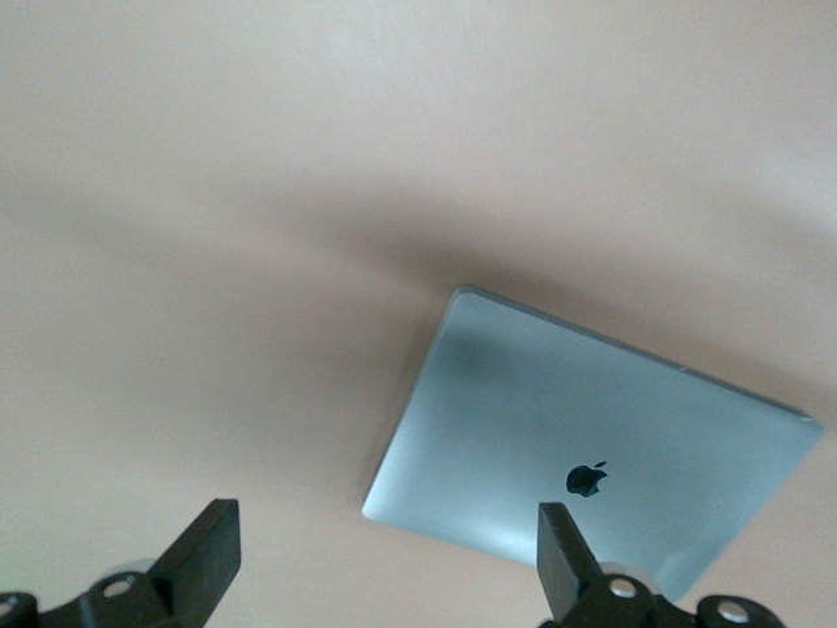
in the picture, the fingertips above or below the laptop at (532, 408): Below.
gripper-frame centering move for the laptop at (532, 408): 9.4cm to the right, 2.5cm down.
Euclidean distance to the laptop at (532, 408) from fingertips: 24.1cm.
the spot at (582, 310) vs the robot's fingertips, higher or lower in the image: Higher.
